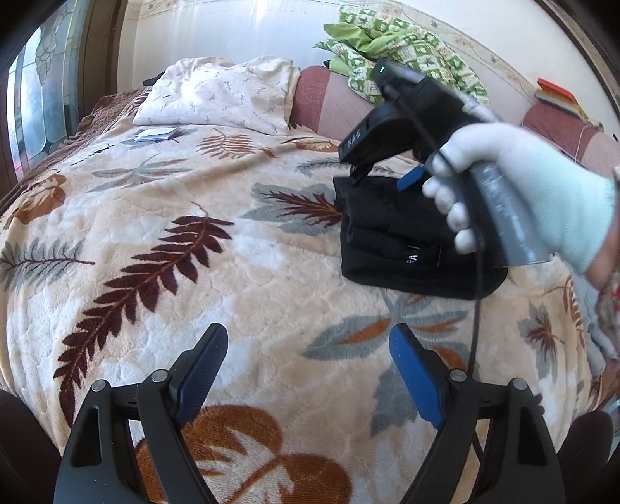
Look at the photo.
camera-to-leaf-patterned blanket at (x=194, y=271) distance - 16.6cm
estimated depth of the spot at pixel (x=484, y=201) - 11.2cm
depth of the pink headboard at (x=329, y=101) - 51.8cm
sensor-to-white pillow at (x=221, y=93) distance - 41.2cm
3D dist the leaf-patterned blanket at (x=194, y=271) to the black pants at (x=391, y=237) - 16.4cm
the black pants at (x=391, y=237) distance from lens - 19.6cm
